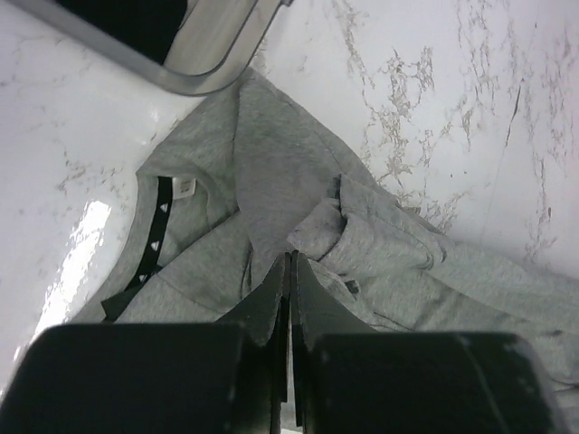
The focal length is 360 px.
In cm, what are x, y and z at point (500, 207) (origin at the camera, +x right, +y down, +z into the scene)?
(25.9, -1.4, 44.1)

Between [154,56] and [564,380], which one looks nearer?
[154,56]

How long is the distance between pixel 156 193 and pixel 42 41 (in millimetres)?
135

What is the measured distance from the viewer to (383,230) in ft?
0.957

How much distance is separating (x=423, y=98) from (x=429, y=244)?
0.581 feet

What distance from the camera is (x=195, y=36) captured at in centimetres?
29.8

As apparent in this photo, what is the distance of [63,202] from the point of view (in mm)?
261

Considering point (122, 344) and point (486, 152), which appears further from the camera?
point (486, 152)

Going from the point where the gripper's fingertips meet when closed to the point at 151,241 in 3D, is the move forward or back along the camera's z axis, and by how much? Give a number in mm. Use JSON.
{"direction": "forward", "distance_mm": 131}

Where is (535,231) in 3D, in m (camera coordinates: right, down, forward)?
(0.320, 0.018, 0.467)

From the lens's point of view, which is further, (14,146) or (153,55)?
(153,55)

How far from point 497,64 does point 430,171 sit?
18.1 cm

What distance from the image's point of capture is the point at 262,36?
228mm

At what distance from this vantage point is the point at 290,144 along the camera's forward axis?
0.965 ft

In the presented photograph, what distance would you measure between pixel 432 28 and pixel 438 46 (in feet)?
0.069

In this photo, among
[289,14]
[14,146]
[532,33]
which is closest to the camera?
[14,146]

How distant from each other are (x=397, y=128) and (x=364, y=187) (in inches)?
5.11

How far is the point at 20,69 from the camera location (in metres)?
0.251

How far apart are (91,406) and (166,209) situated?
0.270m

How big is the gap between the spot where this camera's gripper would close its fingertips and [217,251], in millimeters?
166

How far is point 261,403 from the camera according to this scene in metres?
0.057

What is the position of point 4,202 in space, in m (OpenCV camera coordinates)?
(-0.204, -0.011, 0.247)

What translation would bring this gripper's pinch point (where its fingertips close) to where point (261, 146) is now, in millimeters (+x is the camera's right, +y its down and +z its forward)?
(-26, -78, 146)

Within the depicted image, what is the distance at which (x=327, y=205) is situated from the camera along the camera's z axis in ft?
0.883

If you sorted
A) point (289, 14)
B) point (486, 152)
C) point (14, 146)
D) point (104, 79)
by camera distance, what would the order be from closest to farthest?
1. point (14, 146)
2. point (104, 79)
3. point (289, 14)
4. point (486, 152)

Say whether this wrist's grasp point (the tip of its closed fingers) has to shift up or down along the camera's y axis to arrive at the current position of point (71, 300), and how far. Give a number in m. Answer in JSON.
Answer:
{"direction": "down", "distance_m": 0.043}

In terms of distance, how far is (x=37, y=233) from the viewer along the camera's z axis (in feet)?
0.834
